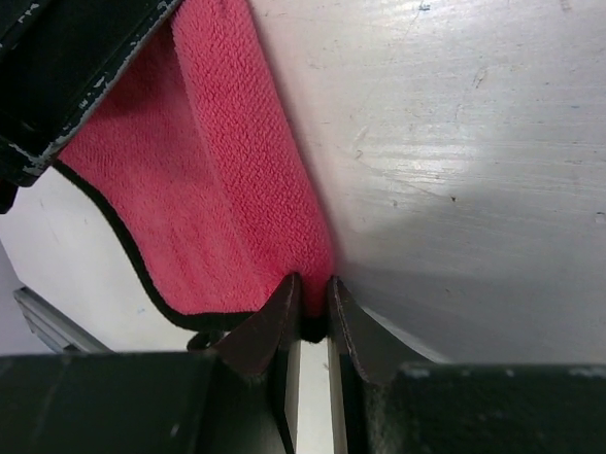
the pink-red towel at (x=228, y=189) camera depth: 0.150 m
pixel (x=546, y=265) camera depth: 0.100 m
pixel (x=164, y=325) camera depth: 0.287 m
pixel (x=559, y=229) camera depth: 0.095 m
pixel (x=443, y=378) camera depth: 0.032 m
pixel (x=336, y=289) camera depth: 0.130 m
